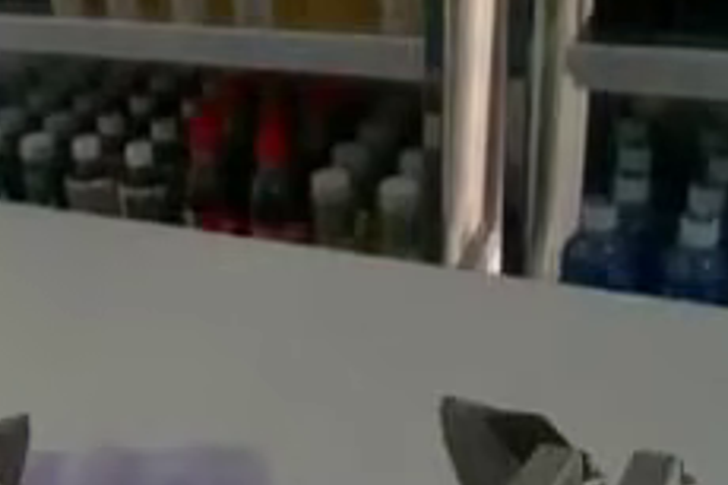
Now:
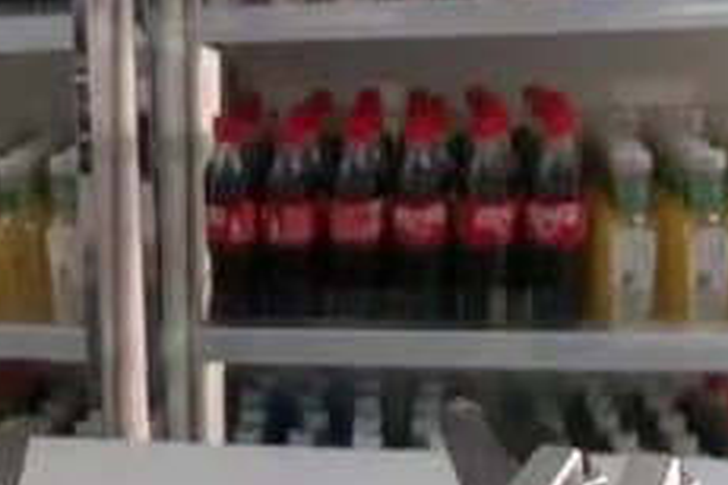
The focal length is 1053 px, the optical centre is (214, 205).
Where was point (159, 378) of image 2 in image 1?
[520, 113]
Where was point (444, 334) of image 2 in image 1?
out of view
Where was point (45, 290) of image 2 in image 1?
out of view
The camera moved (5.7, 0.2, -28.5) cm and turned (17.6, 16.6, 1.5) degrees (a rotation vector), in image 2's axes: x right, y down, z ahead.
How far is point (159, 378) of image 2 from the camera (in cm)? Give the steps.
In image 1: (520, 113)
Lens distortion: small
Corrected for the turn = (520, 113) rotated by (-17.6, -16.6, -1.5) degrees = (209, 436)
Disparity in y = 436 - 378 = 58 px
Pixels from centre = 436 - 205 = 231 px
Depth = (focal length * move down - pixels from centre * move ahead) / disparity = (1053 * 0.2 - 231 * (-28.5)) / 58 = (210.6 - (-6583.5)) / 58 = 6794.1 / 58 = 117.1 cm
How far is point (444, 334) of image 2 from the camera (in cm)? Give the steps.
In image 1: out of view, so can't triangulate
Depth: about 113.4 cm
